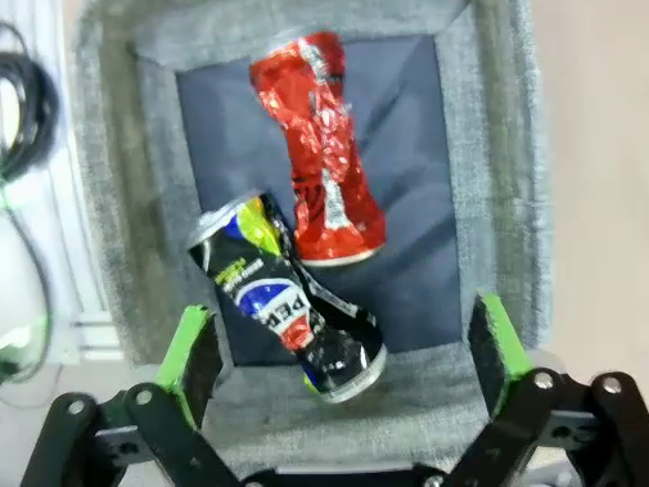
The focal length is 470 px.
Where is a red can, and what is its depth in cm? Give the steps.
Position in the image: (323, 145)
Edges: (291, 42), (350, 260)
Span in pixels = sqrt((350 - 291)**2 + (260 - 42)**2) = 226 px
Actual span ~ 12.4 cm
Depth = focal length * actual span / span in pixels = 470 * 12.4 / 226 = 25.8 cm
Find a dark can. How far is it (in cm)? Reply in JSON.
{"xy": [292, 309], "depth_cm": 25.2}
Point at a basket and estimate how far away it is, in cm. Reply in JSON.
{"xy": [112, 127], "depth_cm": 23.0}
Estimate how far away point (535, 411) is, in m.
0.084
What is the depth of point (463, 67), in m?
0.264
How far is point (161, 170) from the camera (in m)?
0.286
